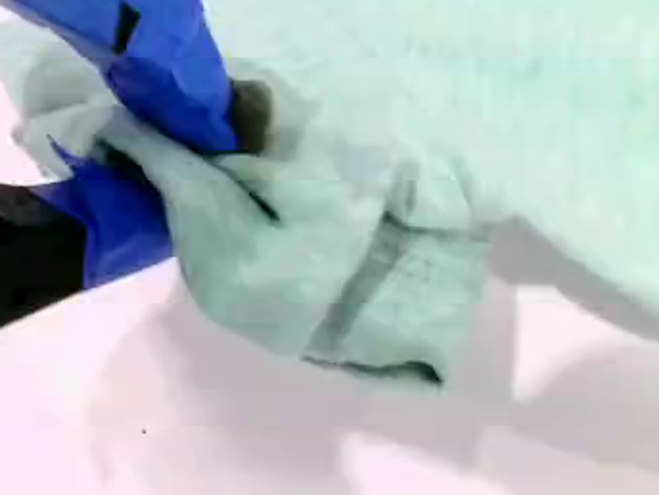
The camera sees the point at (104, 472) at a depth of 6 inches.
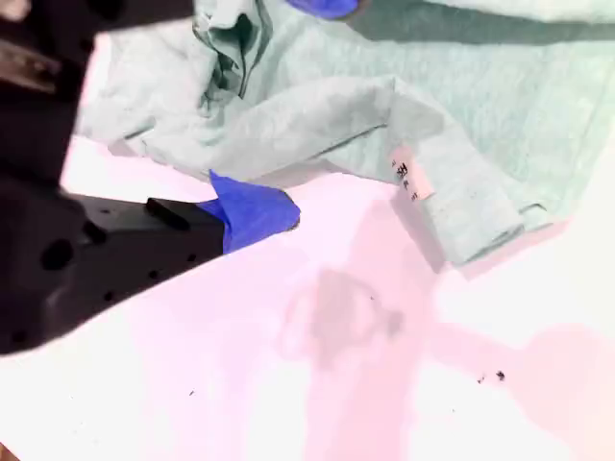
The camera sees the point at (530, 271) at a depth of 5 inches.
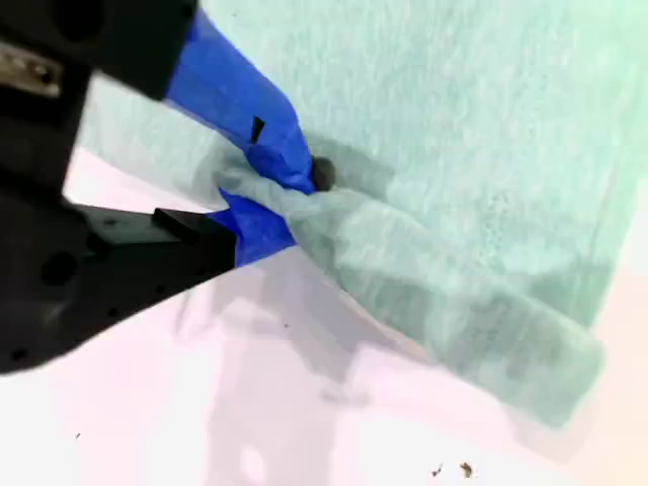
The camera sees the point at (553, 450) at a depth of 3 inches.
